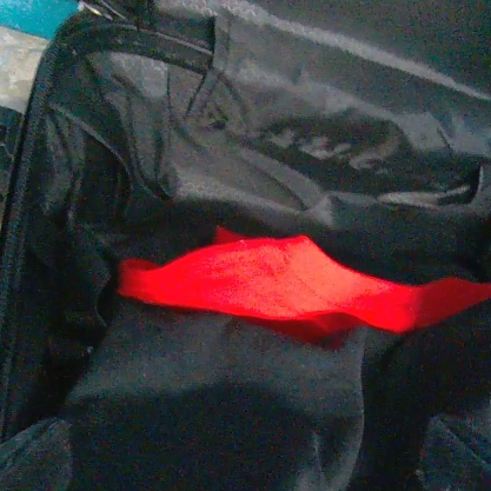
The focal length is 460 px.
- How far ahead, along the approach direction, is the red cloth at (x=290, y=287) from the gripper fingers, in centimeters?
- around 16.2 cm
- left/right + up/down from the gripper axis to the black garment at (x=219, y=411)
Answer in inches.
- left by 0.5 in / down by 2.6 in
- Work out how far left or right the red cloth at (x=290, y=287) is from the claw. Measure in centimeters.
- right by 2.4 cm
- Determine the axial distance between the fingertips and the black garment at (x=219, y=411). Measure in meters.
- around 0.080 m
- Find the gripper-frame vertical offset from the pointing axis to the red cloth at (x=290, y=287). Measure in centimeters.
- down by 4.9 cm
